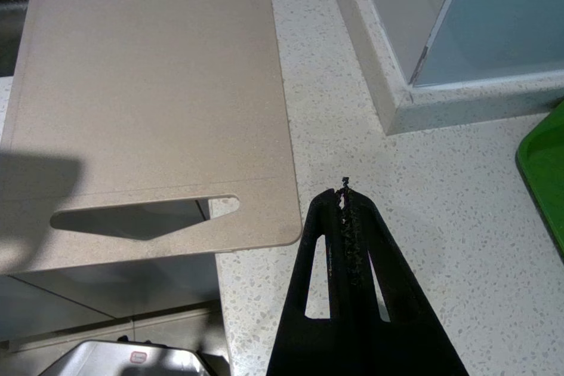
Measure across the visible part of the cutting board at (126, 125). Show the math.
True span ~ 24.0 cm
Opposite edges: (2, 138), (285, 109)
Span in pixels = sqrt((285 - 2)**2 + (138 - 109)**2) = 284 px
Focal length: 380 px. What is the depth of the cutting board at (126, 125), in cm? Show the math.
Distance = focal length * true span / span in pixels = 380 * 24.0 / 284 = 32.1 cm
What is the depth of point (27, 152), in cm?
31.3
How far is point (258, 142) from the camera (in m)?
0.34
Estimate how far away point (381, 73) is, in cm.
34.2
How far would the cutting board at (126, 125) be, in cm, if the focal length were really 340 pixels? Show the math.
Distance = focal length * true span / span in pixels = 340 * 24.0 / 284 = 28.7 cm
